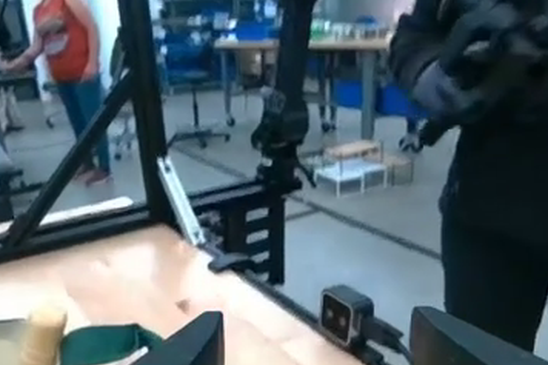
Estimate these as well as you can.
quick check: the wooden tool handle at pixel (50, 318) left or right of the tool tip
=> left
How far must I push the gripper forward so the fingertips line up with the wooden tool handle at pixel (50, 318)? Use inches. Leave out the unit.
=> 4.3
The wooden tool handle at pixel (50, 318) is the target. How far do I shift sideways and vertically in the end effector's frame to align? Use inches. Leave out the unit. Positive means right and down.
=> (-4.4, 2.3)
